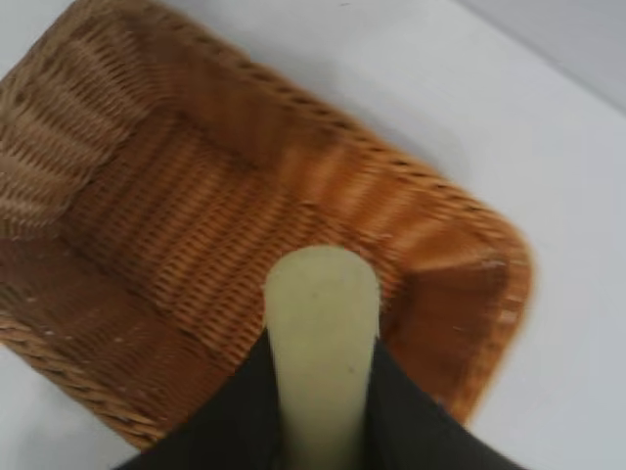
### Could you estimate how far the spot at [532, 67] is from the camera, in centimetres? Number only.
33.7

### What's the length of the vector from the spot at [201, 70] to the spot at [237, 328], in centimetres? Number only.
14.6

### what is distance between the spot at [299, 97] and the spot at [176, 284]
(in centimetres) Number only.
13.6

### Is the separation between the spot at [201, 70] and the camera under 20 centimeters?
No.

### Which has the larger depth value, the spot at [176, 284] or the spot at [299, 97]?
spot at [176, 284]

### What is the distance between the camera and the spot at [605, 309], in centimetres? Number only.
31.5

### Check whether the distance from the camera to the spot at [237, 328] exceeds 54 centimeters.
No.

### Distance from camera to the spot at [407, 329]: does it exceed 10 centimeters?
Yes.

